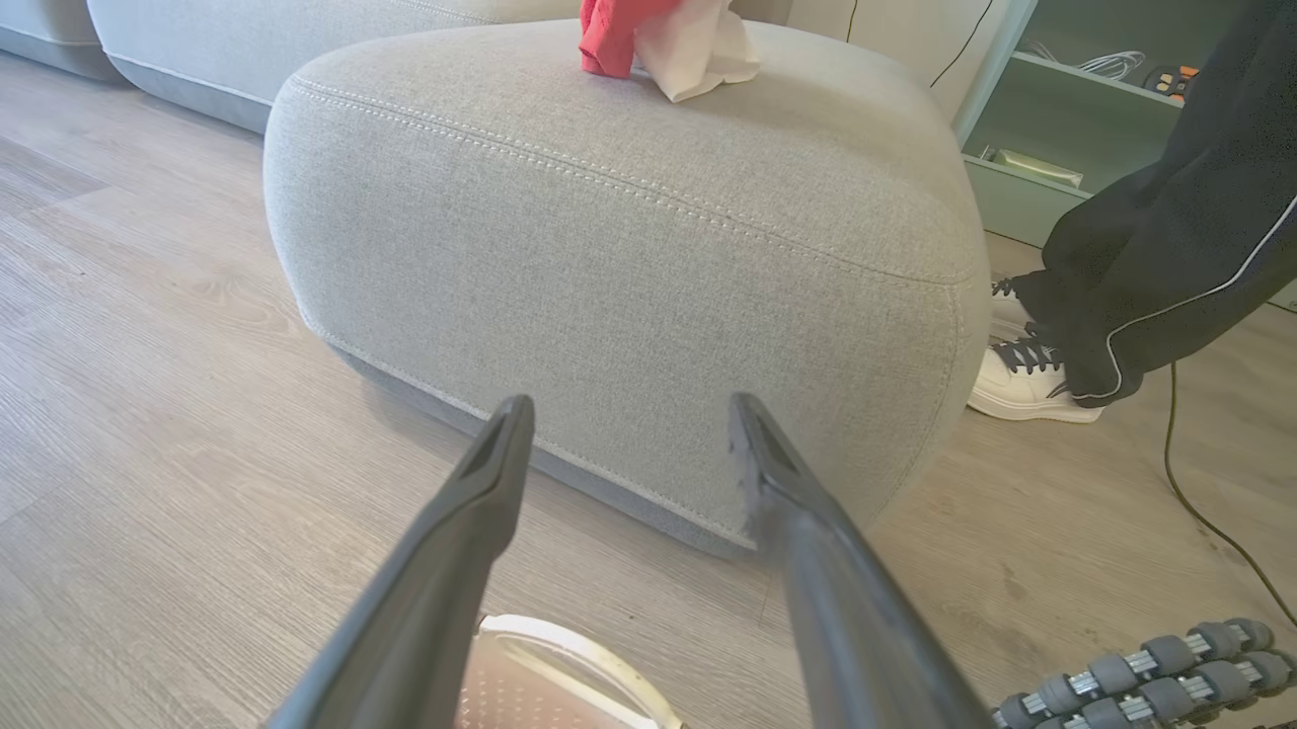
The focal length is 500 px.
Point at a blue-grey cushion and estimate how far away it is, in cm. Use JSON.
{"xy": [583, 244], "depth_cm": 30.2}
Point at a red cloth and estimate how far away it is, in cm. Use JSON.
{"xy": [601, 54], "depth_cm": 33.1}
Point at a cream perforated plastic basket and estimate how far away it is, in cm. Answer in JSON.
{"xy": [547, 681], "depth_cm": 26.6}
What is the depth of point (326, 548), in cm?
42.6
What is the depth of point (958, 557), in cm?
54.0
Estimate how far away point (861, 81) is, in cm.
48.5
